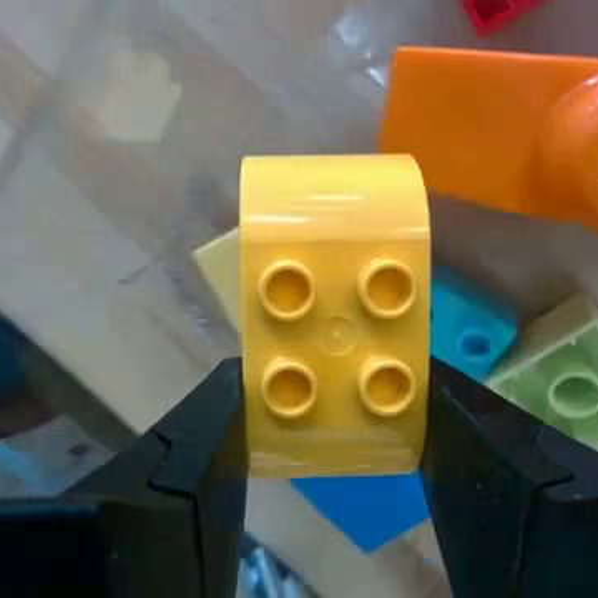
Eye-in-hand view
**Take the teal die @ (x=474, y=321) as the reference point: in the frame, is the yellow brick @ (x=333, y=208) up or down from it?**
Up

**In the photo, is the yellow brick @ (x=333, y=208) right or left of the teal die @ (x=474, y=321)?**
Left

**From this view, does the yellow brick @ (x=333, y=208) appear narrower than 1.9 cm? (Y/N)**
N

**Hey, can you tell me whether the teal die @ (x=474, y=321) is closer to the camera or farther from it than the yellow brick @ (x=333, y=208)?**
Farther

